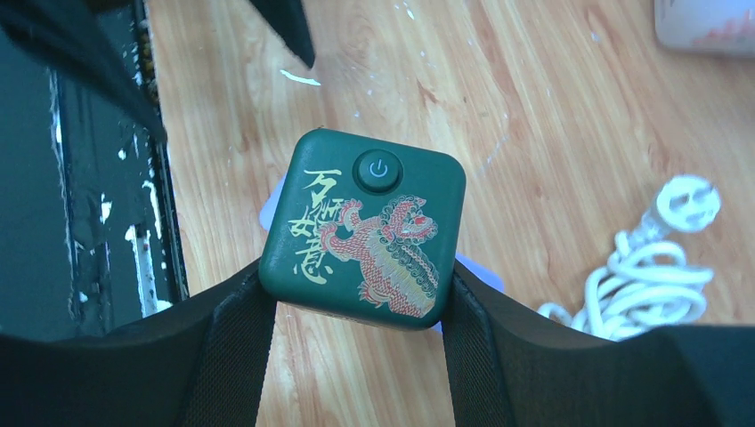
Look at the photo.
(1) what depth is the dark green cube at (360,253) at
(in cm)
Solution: Roughly 11.0 centimetres.
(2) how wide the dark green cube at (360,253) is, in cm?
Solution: 5.4 centimetres
